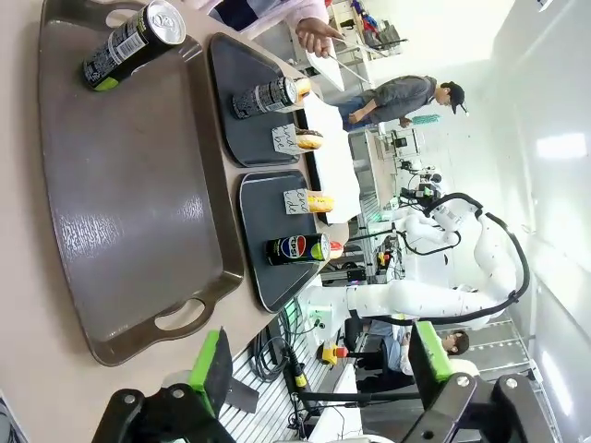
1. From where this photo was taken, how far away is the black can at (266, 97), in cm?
54.2
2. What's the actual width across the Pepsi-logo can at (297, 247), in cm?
4.6
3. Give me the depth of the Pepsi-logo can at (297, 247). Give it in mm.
611
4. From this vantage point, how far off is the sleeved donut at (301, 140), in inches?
28.7
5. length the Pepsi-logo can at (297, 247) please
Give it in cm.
12.0
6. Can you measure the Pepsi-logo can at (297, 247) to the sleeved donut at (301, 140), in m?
0.266
